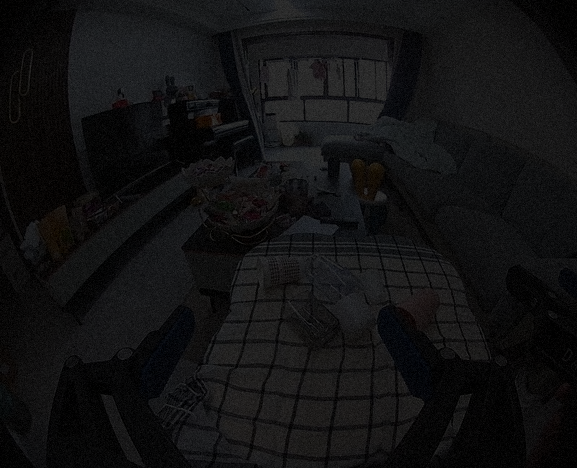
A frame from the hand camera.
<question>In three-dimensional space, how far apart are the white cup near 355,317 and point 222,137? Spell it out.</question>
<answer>two hundred fifty-one centimetres</answer>
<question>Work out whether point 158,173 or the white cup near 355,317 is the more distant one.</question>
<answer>point 158,173</answer>
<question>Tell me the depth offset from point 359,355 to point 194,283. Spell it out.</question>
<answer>eighty-four centimetres</answer>
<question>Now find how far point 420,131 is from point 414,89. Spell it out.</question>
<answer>one hundred ten centimetres</answer>
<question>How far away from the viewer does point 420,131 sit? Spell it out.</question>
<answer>one hundred ninety-five centimetres</answer>
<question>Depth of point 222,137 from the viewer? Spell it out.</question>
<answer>two hundred twenty-seven centimetres</answer>
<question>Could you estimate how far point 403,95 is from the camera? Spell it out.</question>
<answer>two hundred thirty-four centimetres</answer>
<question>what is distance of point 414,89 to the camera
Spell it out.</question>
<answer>two hundred twenty-five centimetres</answer>
